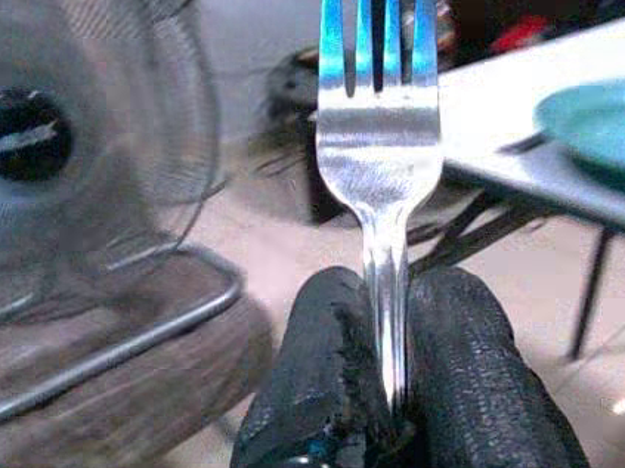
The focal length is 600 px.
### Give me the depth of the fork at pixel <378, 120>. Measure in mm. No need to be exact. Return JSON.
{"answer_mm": 118}

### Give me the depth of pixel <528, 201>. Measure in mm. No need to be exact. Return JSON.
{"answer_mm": 445}

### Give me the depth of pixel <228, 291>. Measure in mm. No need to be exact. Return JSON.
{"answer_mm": 825}

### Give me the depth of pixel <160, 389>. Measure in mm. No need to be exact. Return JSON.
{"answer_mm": 747}

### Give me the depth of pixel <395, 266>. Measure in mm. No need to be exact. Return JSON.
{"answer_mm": 100}

